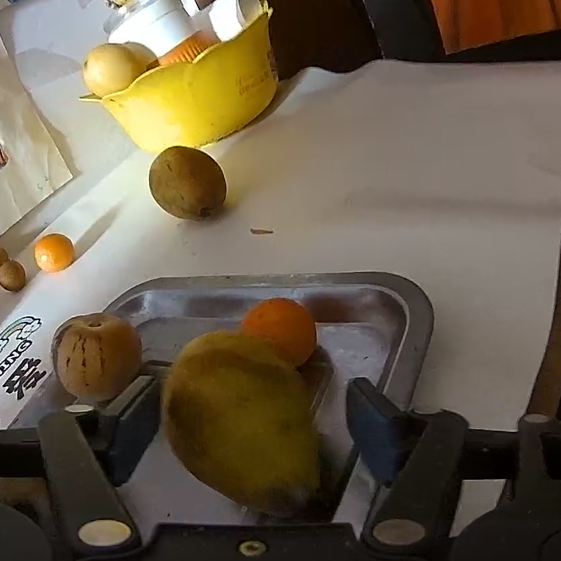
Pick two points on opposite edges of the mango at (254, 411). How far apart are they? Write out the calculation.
Physical size ≈ 4.1 cm
Edges: (209, 486), (286, 359)
Size in the image = √((286 - 209)² + (486 - 359)²) = 149 px
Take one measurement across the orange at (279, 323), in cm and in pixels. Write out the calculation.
Physical size ≈ 3.2 cm
Edges: (252, 306), (317, 347)
Size in the image = √((317 - 252)² + (347 - 306)²) = 77 px
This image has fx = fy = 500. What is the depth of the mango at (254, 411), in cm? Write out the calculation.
Depth = focal length · physical size / size in the image = 500 · 4.1 / 149 = 13.8 cm
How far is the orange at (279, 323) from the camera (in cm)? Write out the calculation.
Depth = focal length · physical size / size in the image = 500 · 3.2 / 77 = 20.8 cm
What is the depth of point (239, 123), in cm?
46.1
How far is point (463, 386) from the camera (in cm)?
17.0
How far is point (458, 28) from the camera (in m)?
0.65
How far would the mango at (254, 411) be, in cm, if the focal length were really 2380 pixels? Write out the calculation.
Depth = focal length · physical size / size in the image = 2380 · 4.1 / 149 = 65.5 cm
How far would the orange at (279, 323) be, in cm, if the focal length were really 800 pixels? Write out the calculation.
Depth = focal length · physical size / size in the image = 800 · 3.2 / 77 = 33.2 cm
